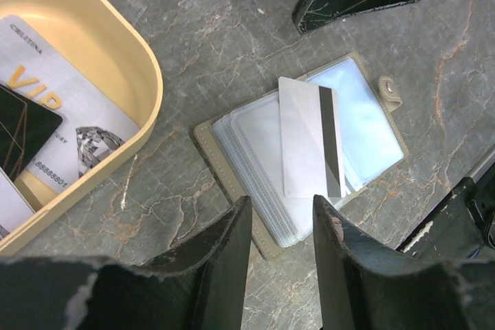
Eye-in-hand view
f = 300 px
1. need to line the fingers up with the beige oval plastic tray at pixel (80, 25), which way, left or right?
left
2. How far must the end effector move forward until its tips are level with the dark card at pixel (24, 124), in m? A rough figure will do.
approximately 0.03 m
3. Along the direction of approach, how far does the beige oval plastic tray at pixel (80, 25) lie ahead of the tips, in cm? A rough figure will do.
approximately 9 cm
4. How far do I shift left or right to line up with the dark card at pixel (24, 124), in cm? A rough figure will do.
13 cm left
